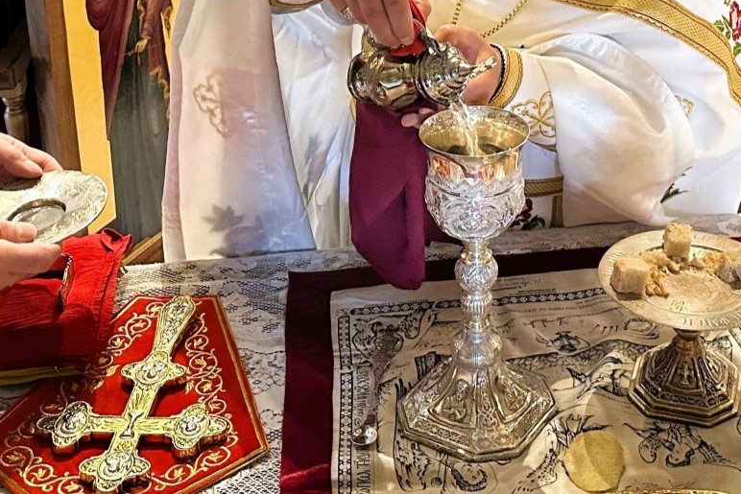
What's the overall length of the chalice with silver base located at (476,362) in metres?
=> 0.29
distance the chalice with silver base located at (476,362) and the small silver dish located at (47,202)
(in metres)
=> 0.40
